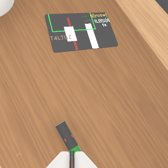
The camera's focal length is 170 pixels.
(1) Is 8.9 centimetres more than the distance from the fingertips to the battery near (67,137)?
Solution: yes
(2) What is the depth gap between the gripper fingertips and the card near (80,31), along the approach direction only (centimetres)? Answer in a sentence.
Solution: The remaining forward travel before the fingers are even with the card near (80,31) is 10.8 centimetres.
